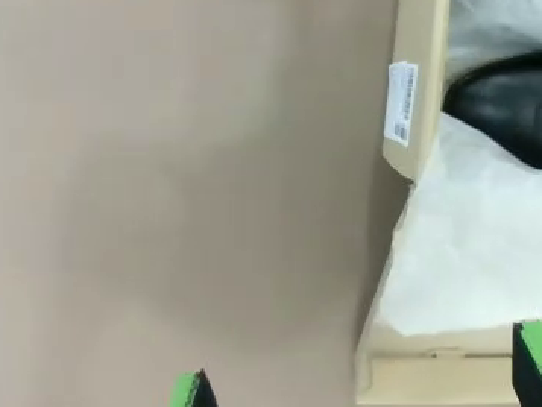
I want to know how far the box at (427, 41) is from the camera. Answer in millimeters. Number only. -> 281
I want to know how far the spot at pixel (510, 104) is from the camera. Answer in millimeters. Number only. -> 327
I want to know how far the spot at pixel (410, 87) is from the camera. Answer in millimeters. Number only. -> 310
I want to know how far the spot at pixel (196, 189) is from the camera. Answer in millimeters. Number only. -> 418
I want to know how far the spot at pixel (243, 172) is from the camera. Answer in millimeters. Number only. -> 413
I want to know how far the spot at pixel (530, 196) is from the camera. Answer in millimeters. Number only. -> 293
